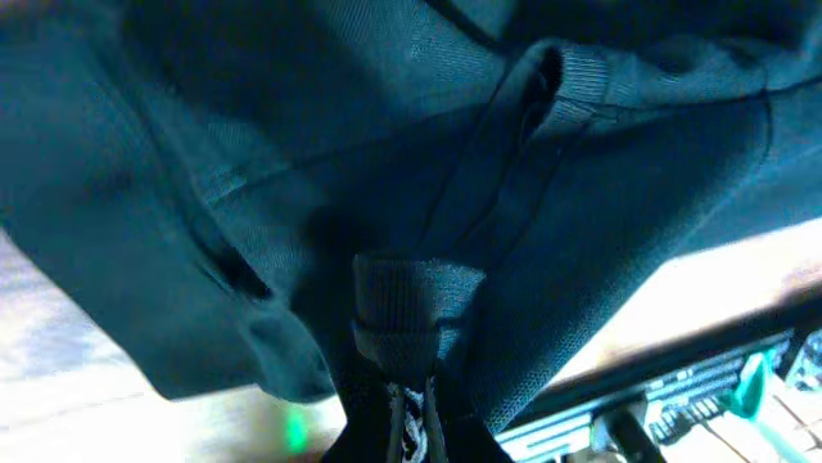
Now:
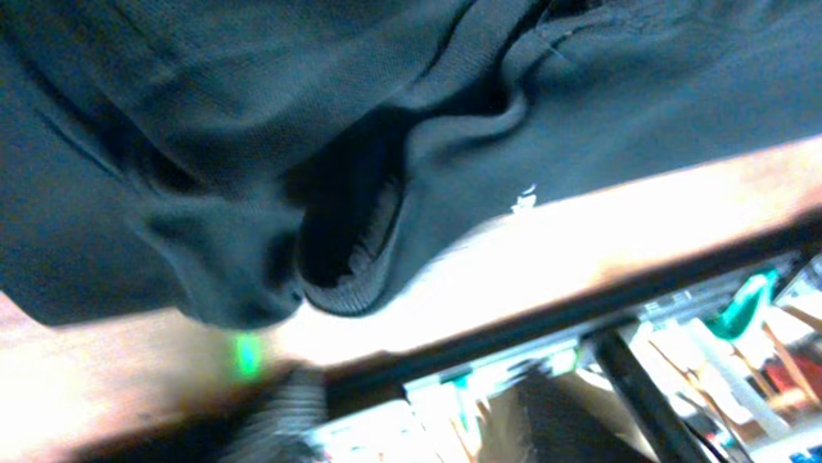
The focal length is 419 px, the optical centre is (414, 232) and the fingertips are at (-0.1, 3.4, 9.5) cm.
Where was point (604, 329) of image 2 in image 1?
[613, 407]
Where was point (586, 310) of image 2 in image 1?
[594, 389]
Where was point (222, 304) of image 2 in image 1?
[289, 384]
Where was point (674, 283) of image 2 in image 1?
[676, 362]
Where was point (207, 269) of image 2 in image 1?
[281, 360]
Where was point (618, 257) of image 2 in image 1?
[619, 340]
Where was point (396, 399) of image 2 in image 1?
out of view
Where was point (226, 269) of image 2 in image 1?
[294, 359]
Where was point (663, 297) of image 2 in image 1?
[666, 376]
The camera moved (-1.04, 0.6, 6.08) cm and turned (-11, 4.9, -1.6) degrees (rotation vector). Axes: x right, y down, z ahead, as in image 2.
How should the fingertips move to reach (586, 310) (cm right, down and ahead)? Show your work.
In image 1: (594, 389)
Lens distortion: small
Without the rotation = (594, 389) rotated by (11, -4.9, 1.6) degrees = (542, 303)
Shift in x = 542 - 586 = -44 px
Pixels from centre = 542 - 414 = 128 px
Depth = (focal length * move right - pixels from centre * move ahead) / shift = (419 * (-1.04) - 128 * 6.08) / (-44) = (-435.76 - 778.24) / (-44) = -1214 / (-44) = 27.6 cm
Right of the camera = (x - centre x) * depth / focal length = (586 - 414) * 27.6 / 419 = 11.3 cm
Down from the camera = (y - centre y) * depth / focal length = (310 - 232) * 27.6 / 419 = 5.1 cm
From the fingertips = (right, down, depth) - fingertips = (11.3, 5.1, 27.6) - (-0.1, 3.4, 9.5) = (11.4, 1.7, 18.1) cm
Is that point where the fingertips would close? no
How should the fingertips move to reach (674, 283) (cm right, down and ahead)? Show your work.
In image 1: (676, 362)
Lens distortion: small
Without the rotation = (676, 362) rotated by (11, -4.9, 1.6) degrees = (617, 280)
Shift in x = 617 - 674 = -57 px
Pixels from centre = 617 - 414 = 203 px
Depth = (focal length * move right - pixels from centre * move ahead) / shift = (419 * (-1.04) - 203 * 6.08) / (-57) = (-435.76 - 1234.24) / (-57) = -1670 / (-57) = 29.3 cm
Right of the camera: about 18.4 cm
Down from the camera: about 3.6 cm
From the fingertips = (right, down, depth) - fingertips = (18.4, 3.6, 29.3) - (-0.1, 3.4, 9.5) = (18.5, 0.2, 19.8) cm
Is that point where the fingertips would close? no
